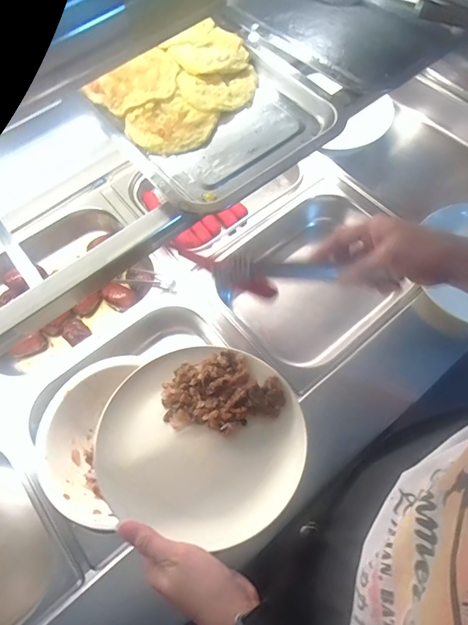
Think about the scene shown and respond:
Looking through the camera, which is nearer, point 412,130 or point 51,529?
point 51,529

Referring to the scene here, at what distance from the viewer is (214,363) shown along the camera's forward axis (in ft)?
1.639

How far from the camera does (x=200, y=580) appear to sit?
337 mm

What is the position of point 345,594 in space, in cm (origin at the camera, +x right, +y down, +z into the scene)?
(9.0, 22.7, 33.0)

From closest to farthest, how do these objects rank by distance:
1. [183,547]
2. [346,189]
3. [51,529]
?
[183,547], [51,529], [346,189]

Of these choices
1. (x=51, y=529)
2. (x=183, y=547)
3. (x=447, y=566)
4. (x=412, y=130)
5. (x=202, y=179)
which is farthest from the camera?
(x=412, y=130)

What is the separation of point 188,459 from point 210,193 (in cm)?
27.9

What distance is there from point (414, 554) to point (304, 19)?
587 mm

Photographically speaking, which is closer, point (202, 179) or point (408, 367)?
point (202, 179)

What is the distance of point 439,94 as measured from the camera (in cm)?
80.5

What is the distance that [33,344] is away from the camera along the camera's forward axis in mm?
696

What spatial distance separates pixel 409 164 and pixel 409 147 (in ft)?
0.115

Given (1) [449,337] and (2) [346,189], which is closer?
(1) [449,337]

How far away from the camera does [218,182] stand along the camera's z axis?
405 mm

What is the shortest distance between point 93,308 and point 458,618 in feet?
2.161

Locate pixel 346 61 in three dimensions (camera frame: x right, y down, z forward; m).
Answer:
(0.131, -0.292, 0.477)

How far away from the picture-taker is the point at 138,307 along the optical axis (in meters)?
0.688

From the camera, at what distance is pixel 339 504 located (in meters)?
0.392

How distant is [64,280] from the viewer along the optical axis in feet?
1.286

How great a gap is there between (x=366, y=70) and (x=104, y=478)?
0.531 meters

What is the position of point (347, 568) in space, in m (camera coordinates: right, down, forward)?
(0.095, 0.215, 0.343)

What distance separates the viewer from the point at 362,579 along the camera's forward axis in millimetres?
287

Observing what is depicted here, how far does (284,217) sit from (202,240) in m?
0.157
